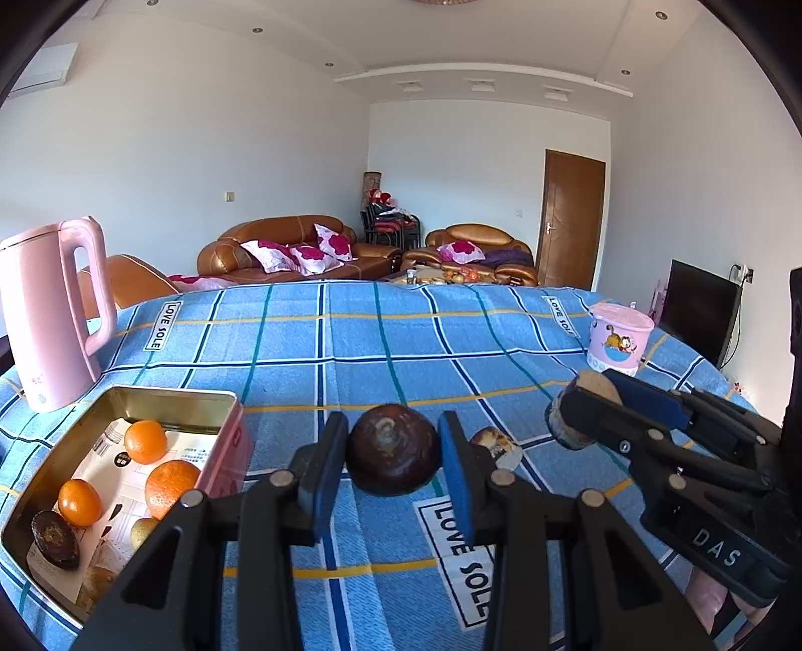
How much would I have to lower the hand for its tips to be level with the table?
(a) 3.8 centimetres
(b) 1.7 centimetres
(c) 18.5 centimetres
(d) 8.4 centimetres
d
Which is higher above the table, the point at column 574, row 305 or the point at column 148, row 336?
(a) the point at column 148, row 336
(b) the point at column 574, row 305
b
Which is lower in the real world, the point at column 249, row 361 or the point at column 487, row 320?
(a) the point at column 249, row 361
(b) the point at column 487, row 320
a
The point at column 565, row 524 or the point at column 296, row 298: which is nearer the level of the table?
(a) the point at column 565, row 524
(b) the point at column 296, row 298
b
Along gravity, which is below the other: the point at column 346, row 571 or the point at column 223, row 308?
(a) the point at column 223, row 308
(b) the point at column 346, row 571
b
